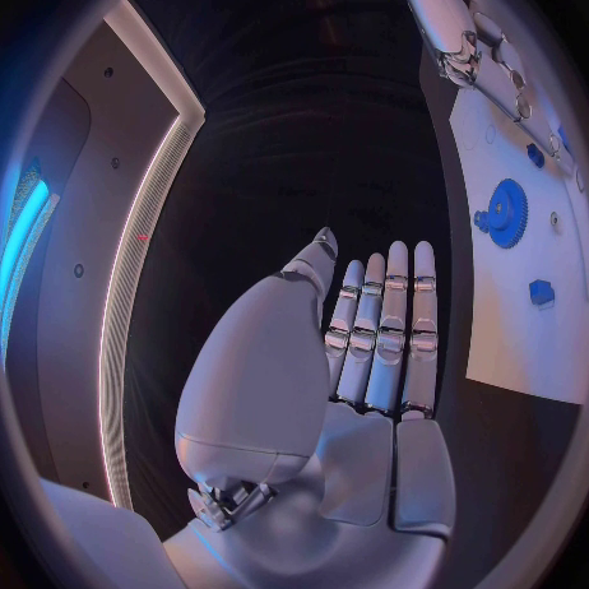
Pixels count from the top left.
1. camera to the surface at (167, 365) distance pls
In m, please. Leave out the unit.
0.787
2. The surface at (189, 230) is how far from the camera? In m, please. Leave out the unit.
0.890
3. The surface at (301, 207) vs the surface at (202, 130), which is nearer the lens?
surface at (301, 207)
